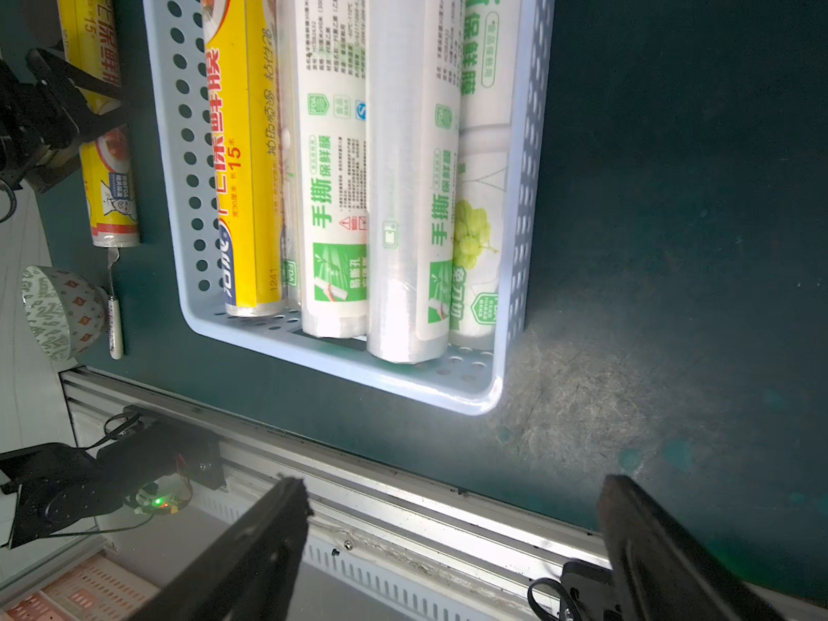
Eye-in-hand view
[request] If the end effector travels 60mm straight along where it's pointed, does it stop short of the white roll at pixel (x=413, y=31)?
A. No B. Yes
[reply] B
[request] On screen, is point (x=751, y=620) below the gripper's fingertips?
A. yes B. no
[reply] A
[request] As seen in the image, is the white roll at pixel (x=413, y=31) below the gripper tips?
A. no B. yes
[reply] A
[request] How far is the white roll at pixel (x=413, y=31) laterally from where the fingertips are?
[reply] Left by 1.9cm
